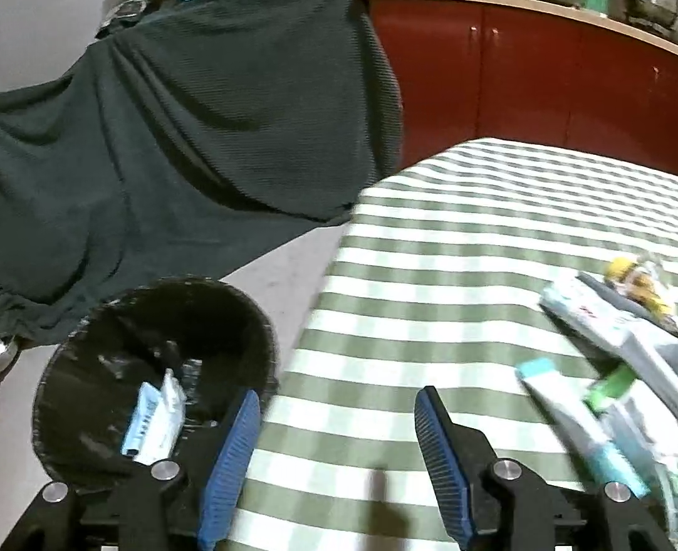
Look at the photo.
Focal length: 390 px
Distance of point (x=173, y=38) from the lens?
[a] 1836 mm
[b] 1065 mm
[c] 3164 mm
[b] 1065 mm
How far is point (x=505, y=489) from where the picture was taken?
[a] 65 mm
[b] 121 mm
[a] 65 mm
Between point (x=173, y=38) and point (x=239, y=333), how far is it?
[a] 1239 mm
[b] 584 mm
[a] 1239 mm
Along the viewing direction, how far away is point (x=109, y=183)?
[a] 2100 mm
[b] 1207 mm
[b] 1207 mm
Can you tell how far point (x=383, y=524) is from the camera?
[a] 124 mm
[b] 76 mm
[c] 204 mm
[a] 124 mm
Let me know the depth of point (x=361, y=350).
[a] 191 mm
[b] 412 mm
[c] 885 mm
[a] 191 mm
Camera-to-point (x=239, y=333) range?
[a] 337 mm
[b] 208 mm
[a] 337 mm
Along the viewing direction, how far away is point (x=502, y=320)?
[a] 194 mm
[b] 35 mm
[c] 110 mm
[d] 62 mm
[a] 194 mm
